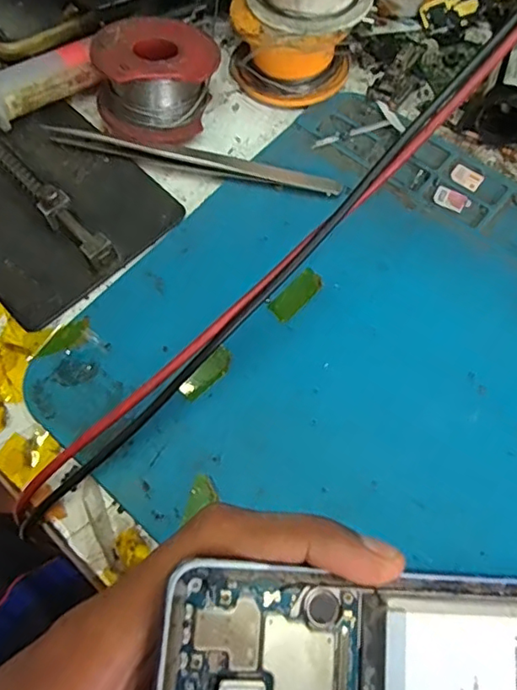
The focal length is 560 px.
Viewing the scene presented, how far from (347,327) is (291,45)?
0.119 metres

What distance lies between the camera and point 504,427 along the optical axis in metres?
0.194

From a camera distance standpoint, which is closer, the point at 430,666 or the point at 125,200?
the point at 430,666

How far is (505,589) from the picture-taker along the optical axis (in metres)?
0.141

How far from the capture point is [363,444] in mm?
193

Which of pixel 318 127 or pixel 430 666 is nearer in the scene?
pixel 430 666

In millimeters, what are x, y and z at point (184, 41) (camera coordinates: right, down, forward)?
(-31, -127, 235)

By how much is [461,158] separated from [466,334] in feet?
0.272

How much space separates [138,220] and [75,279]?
0.117 ft

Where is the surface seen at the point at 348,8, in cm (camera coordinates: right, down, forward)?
(3.7, -14.0, 23.4)

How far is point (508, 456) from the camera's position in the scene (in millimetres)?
191

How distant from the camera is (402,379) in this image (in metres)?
0.201

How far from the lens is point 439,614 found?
0.446 ft

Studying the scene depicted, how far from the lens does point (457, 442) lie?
0.193m

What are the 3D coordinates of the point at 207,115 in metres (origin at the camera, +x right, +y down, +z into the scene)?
(-0.023, -0.104, 0.253)

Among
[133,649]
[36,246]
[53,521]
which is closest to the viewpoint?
[133,649]

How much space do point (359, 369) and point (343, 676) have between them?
0.102 meters

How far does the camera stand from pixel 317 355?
0.205 meters

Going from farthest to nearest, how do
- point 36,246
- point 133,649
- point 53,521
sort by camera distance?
point 36,246
point 53,521
point 133,649

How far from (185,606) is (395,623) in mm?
50

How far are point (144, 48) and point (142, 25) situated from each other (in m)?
0.018

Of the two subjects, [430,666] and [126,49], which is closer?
[430,666]

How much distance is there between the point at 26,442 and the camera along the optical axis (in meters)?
0.194
